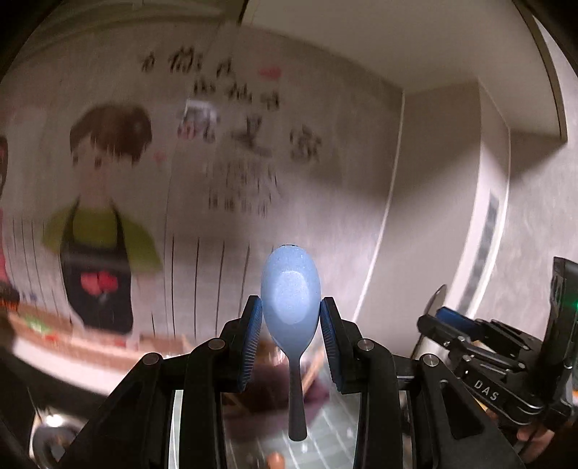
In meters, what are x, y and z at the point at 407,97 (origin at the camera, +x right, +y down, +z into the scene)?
(0.257, -0.320, 0.358)

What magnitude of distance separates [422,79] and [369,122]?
0.510 feet

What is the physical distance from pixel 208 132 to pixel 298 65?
19.3 cm

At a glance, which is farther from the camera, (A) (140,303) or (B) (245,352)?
(A) (140,303)

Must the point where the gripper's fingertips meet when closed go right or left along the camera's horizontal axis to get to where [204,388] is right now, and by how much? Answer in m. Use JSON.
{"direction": "left", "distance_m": 0.026}

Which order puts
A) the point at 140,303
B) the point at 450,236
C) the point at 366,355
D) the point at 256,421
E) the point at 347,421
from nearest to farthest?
1. the point at 366,355
2. the point at 256,421
3. the point at 450,236
4. the point at 140,303
5. the point at 347,421

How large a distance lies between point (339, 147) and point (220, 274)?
0.296 m

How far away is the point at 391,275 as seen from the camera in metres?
0.403

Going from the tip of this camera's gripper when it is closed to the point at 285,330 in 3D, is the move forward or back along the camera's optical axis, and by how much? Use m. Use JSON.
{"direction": "back", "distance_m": 0.022}

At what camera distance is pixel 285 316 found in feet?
0.363

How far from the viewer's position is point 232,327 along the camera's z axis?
0.091 m

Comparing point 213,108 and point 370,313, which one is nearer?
point 213,108

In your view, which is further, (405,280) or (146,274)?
(405,280)

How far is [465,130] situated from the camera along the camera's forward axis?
0.798 ft

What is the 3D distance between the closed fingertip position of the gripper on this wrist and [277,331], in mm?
25

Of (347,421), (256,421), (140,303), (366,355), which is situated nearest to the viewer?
(366,355)

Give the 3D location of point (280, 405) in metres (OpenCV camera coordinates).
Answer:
(-0.015, 0.258, 0.287)

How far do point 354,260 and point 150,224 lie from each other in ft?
1.239

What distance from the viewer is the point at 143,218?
28.3cm

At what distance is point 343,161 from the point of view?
367mm

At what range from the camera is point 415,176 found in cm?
35.8

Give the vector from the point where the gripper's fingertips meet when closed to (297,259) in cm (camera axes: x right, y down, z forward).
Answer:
(0.4, -2.7, -1.0)

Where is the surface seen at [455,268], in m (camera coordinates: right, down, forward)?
(0.254, 0.037, 0.271)

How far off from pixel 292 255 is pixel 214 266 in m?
0.257

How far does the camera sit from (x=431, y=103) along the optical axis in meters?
0.302

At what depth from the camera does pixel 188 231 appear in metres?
0.314

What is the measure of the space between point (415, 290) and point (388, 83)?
1.388 feet
